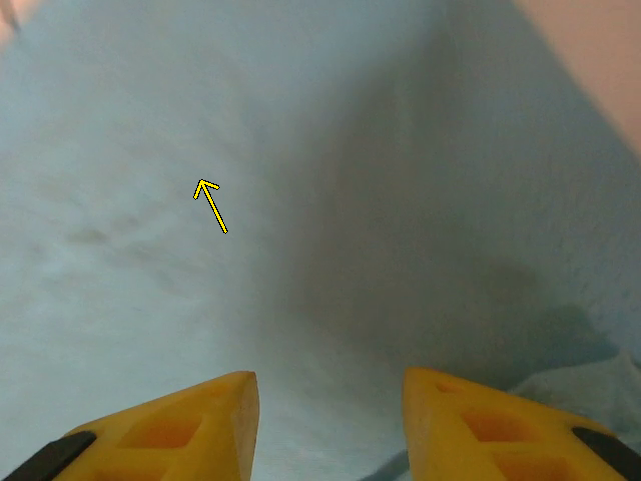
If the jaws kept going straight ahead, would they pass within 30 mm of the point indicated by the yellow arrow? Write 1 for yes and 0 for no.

0

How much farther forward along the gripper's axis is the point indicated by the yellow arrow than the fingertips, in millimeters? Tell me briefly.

61 mm along the approach axis.

